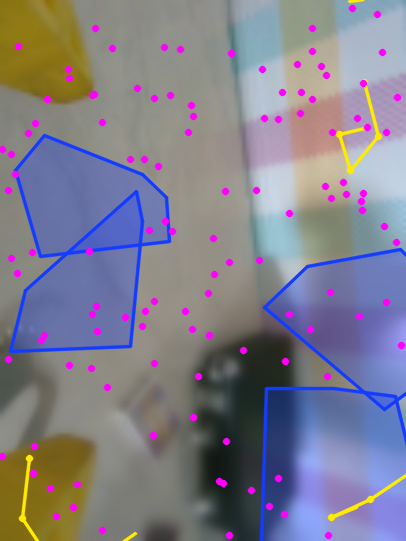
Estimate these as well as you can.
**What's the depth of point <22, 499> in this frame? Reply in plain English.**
Approximately 7.1 cm.

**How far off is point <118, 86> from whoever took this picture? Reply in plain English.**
Somewhere near 37.4 cm.

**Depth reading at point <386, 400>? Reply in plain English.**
That's 57.1 cm.

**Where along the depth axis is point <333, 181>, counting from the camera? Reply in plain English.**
Close to 55.4 cm.

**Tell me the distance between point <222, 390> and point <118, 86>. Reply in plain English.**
~39.3 cm

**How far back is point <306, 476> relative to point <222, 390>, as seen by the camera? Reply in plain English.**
By about 25.1 cm.

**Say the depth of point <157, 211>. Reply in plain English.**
Close to 42.0 cm.

